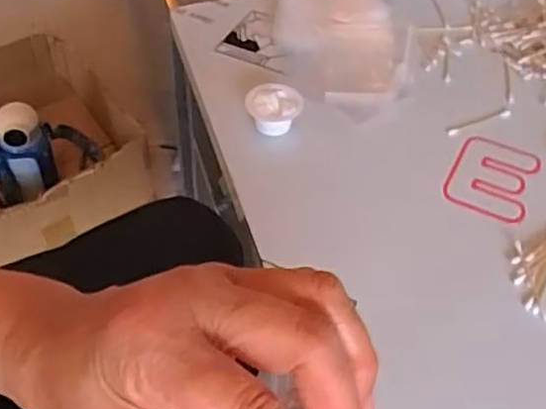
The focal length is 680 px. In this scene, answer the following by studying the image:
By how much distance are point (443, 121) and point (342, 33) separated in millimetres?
154

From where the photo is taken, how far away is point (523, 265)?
1.833 feet

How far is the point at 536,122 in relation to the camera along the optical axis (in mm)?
670

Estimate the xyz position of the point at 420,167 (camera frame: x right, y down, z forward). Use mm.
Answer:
(131, -34, 624)

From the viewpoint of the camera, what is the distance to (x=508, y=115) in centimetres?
67.6

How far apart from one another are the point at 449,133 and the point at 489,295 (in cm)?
17.8

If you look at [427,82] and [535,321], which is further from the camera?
[427,82]

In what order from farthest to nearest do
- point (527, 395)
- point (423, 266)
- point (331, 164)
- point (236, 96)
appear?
point (236, 96)
point (331, 164)
point (423, 266)
point (527, 395)

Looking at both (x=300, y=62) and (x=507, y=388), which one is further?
(x=300, y=62)

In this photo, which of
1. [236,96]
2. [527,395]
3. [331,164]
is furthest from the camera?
[236,96]

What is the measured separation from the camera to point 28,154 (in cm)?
103.1

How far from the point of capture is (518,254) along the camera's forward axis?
0.569 meters

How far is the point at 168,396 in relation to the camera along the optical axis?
0.199 metres

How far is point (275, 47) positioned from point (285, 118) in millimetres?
141

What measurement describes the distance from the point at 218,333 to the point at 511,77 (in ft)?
1.935

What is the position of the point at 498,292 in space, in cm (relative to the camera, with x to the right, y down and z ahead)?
(17.4, 6.8, 54.8)

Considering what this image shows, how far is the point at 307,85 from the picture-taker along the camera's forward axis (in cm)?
69.3

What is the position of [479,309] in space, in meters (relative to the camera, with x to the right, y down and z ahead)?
(0.156, 0.080, 0.538)

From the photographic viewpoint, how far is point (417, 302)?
54.1cm

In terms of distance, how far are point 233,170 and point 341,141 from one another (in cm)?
10.6

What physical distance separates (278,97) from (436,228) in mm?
189

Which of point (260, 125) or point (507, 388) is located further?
point (260, 125)

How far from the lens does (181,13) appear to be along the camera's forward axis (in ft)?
2.559
